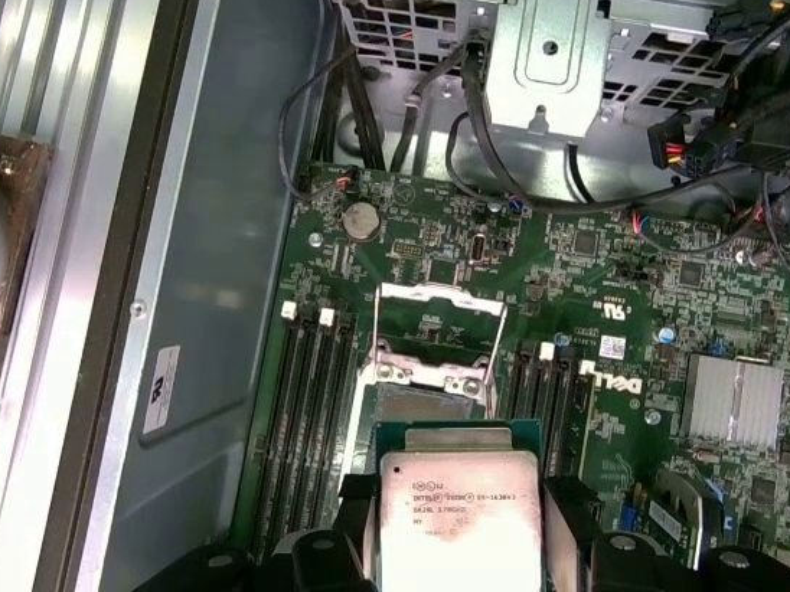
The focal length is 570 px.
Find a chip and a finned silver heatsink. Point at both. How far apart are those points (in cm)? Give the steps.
Chip: at (584, 242), depth ~ 31.1 cm
Finned silver heatsink: at (731, 405), depth ~ 28.8 cm
Gap across the image ~ 10.8 cm
Depth gap = 31.1 - 28.8 = 2.3 cm
Distance = sqrt(gap across the image**2 + depth gap**2) = sqrt(10.8**2 + 2.3**2) = 11.0 cm
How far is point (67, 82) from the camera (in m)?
0.357
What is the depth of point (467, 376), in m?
0.300
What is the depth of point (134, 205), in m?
0.169
